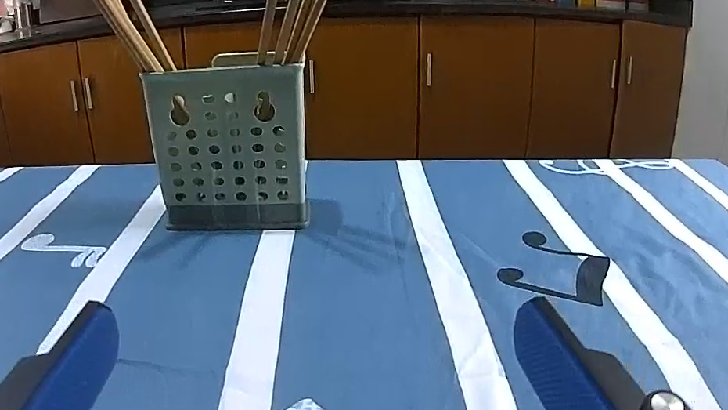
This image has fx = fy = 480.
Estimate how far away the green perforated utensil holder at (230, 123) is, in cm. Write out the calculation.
Real size ~ 12.8 cm
Opposite edges: (153, 146), (304, 138)
Size in the image = sqrt((304 - 153)**2 + (146 - 138)**2) = 151 px
Distance = focal length * real size / size in the image = 480 * 12.8 / 151 = 40.7 cm
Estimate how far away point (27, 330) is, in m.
0.280
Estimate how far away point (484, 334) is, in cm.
27.8
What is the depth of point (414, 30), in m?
1.475
